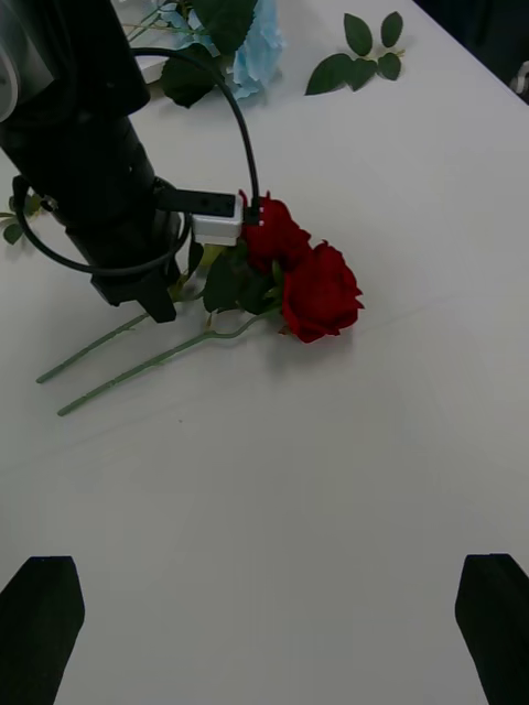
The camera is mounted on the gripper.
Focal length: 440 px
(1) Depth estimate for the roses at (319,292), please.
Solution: Close to 36.2cm.
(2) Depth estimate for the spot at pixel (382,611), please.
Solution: Close to 30.8cm.
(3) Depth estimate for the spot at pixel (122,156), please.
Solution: Close to 30.0cm.
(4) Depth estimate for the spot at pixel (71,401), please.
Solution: Close to 43.0cm.
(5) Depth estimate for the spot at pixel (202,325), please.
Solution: Close to 44.2cm.
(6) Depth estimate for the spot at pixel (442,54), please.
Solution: Close to 55.9cm.
